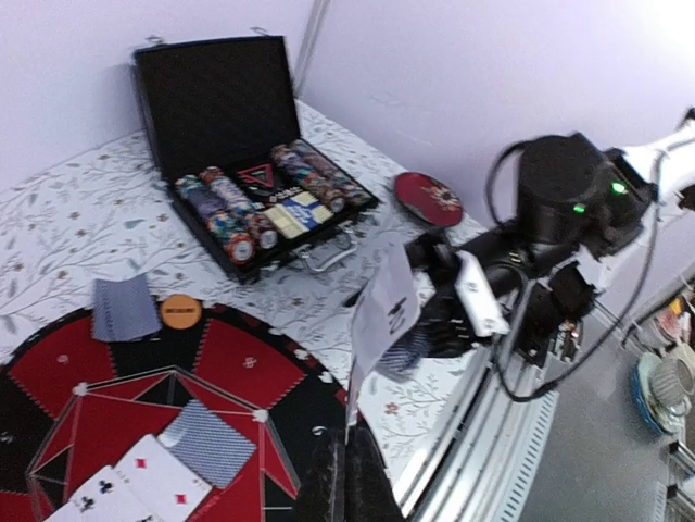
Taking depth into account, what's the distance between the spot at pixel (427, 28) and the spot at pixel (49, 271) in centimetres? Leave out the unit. 80.3
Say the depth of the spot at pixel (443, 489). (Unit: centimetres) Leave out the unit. 37.0
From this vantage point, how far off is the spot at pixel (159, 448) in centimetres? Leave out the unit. 30.6
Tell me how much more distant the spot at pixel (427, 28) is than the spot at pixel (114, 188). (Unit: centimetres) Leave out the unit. 16.2
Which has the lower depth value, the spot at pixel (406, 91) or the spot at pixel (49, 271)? spot at pixel (49, 271)
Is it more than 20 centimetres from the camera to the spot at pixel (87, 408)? Yes.
